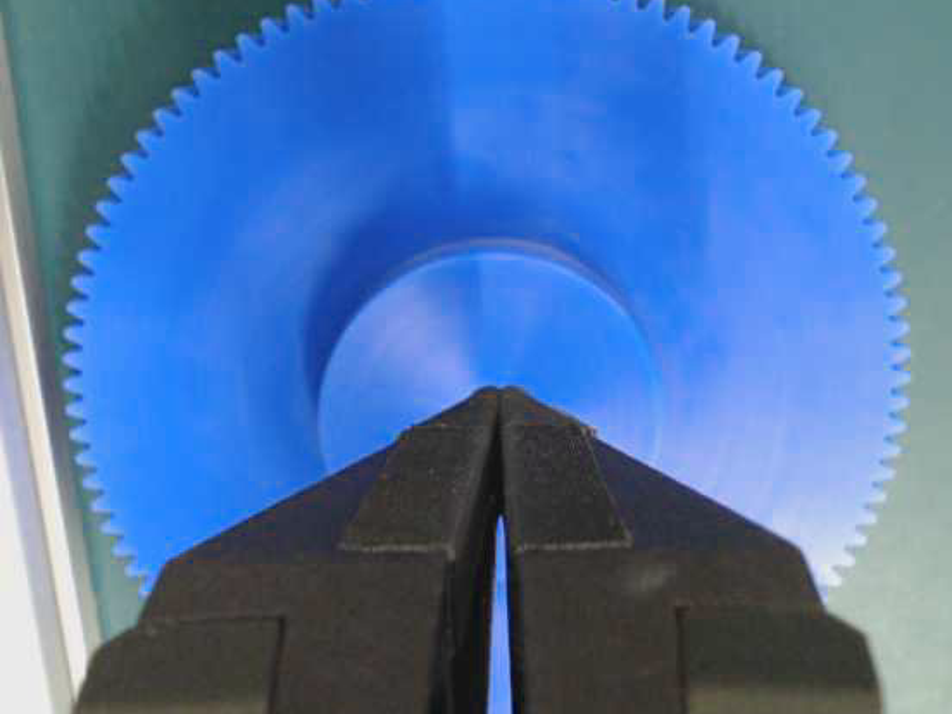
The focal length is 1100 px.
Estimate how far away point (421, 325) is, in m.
0.198
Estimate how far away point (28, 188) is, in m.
0.208
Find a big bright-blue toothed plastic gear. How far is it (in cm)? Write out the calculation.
Location: (438, 185)
Edges: (87, 271), (898, 275)
Size in pixels = sqrt((898 - 87)^2 + (275 - 271)^2) = 811 px
True size: about 15.1 cm
Depth = focal length * true size / size in pixels = 1100 * 15.1 / 811 = 20.5 cm
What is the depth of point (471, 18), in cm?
19.3
